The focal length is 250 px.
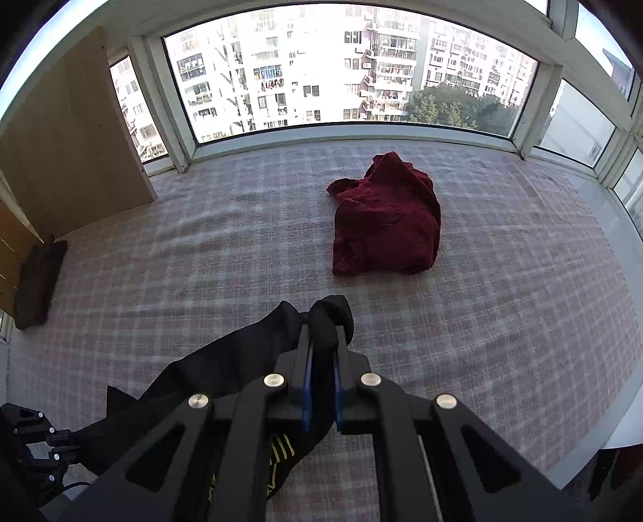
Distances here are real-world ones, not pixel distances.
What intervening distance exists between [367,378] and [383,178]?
0.275 metres

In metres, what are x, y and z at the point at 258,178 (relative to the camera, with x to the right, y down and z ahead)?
(-0.102, -0.140, 0.369)

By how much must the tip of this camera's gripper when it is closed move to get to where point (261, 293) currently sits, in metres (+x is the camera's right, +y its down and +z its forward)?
(-0.069, -0.006, 0.142)

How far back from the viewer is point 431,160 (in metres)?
0.386

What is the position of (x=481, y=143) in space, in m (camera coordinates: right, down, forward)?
(0.359, -0.278, 0.421)

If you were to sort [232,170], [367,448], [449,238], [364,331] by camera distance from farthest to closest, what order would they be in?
[232,170], [449,238], [364,331], [367,448]

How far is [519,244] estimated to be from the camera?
292 mm

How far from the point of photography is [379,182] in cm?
29.9

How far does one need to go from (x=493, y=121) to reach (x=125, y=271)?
795 mm

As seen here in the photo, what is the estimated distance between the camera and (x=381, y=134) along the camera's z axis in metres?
0.416

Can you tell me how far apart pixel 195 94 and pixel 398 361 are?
51.7cm

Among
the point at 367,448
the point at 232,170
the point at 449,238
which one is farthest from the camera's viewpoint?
the point at 232,170

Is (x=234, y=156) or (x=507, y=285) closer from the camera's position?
(x=507, y=285)

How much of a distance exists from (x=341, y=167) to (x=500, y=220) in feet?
0.902

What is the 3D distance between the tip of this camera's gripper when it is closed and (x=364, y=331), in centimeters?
12.8

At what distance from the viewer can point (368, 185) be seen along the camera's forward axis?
0.972 feet

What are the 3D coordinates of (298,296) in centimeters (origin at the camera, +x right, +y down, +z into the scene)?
(-2.6, 3.3, 26.8)

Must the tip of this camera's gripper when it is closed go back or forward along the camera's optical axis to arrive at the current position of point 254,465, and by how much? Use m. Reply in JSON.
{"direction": "back", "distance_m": 0.088}

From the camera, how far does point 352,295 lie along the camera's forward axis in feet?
0.871

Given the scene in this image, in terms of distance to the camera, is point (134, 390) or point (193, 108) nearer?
point (134, 390)

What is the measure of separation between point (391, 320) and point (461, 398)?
119 mm

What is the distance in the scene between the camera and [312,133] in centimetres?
41.5

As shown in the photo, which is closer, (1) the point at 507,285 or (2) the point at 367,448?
(2) the point at 367,448

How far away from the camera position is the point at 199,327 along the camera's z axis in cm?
25.2

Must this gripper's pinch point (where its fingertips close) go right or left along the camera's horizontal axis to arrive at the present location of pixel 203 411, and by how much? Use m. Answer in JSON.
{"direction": "left", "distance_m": 0.036}

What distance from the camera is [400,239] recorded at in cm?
25.3

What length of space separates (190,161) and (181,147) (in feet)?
0.123
